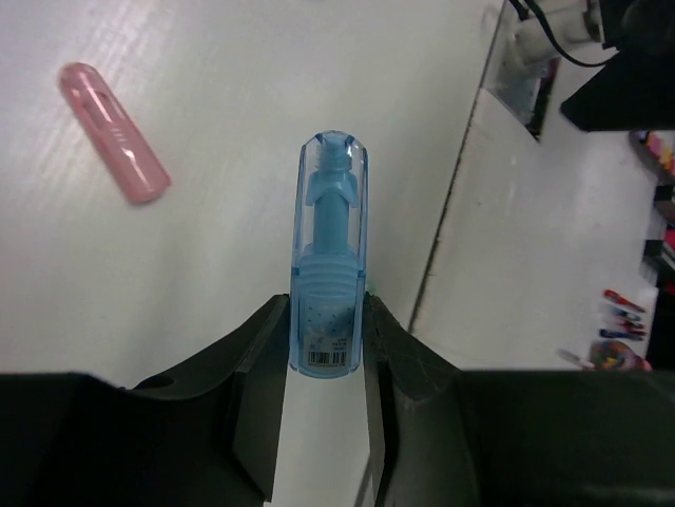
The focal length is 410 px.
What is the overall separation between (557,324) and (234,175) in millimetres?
487

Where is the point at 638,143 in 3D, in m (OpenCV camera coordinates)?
(0.502, -0.187, 0.691)

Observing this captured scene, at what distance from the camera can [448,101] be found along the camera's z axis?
1.405 feet

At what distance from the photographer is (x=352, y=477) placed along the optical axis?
0.375 metres

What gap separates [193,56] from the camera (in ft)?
0.916

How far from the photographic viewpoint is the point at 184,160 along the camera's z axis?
27.9 cm

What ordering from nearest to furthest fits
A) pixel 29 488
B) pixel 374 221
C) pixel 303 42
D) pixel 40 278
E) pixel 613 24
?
pixel 29 488
pixel 40 278
pixel 303 42
pixel 374 221
pixel 613 24

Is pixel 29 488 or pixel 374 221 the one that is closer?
pixel 29 488

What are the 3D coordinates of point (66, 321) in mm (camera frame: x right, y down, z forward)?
(-164, 40, 244)

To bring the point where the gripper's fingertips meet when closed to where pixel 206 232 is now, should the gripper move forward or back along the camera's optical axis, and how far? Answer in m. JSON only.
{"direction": "forward", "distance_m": 0.140}

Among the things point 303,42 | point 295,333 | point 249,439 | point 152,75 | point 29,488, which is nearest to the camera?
point 29,488

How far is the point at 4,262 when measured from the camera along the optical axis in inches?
8.91

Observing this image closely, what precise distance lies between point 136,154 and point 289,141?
0.115 metres

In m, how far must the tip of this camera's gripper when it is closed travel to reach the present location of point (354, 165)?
0.051

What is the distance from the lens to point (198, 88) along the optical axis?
28.2cm

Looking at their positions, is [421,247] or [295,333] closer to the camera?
[295,333]

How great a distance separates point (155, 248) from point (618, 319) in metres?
0.712

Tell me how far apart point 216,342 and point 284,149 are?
0.246 metres

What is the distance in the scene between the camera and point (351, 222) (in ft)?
0.448

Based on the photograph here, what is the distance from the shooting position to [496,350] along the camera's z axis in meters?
0.489

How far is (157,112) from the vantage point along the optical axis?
10.55 inches

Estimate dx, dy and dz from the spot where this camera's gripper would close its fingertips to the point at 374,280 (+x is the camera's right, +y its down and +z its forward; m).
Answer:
(0.037, 0.006, 0.231)

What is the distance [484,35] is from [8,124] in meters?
0.449

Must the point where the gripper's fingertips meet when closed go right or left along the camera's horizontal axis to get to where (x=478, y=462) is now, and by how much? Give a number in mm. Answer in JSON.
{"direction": "right", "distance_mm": 17}

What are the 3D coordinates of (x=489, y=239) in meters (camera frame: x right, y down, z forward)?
(0.169, -0.017, 0.471)

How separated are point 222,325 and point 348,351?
188 millimetres

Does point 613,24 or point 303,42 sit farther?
point 613,24
